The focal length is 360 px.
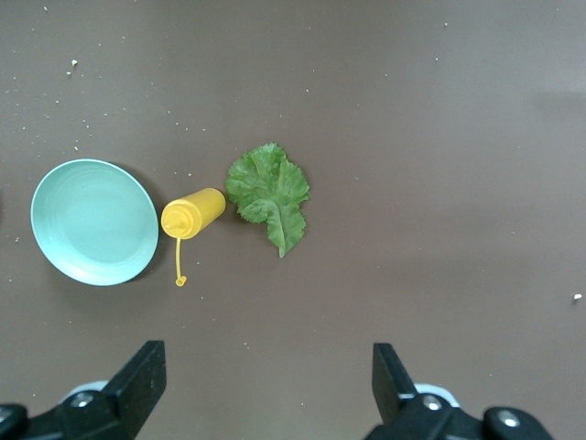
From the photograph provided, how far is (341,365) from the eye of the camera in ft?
1.979

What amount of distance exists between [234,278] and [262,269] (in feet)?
0.158

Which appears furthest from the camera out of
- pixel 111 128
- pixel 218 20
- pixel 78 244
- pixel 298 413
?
pixel 298 413

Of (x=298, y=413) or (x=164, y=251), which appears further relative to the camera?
(x=298, y=413)

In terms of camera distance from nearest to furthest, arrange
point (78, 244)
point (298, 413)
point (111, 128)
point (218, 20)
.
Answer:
point (218, 20), point (111, 128), point (78, 244), point (298, 413)

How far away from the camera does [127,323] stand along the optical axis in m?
0.601

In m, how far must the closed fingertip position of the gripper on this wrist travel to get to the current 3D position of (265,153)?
0.391

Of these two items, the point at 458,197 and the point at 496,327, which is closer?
the point at 458,197

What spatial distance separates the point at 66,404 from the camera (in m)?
0.102

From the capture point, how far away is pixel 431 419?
0.096 m

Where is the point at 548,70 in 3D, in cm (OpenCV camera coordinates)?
(35.6, -21.3, 49.3)

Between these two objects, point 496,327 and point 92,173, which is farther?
point 496,327

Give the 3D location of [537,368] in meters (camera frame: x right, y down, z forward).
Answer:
(0.407, 0.248, 0.591)

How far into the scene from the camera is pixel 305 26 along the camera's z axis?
492 millimetres

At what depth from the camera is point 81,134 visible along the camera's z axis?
53.5cm

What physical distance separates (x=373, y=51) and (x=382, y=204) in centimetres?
21.9

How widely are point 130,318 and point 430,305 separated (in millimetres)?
502

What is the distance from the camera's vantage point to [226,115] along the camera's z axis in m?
0.522

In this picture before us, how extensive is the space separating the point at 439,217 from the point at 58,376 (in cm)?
71.1

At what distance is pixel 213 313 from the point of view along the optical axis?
1.940ft

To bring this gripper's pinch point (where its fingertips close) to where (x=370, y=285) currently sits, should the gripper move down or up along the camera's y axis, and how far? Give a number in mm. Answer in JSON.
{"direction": "down", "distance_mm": 43}

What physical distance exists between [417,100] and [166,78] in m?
0.366

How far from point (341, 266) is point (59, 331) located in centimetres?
50.0

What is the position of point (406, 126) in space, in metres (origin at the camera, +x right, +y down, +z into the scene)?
(0.163, -0.138, 0.516)

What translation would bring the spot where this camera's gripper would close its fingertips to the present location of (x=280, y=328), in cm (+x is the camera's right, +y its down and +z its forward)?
(-1.4, 11.9, 42.9)

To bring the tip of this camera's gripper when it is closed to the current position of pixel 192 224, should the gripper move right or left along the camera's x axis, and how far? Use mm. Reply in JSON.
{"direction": "left", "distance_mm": 106}

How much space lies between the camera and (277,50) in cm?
50.0
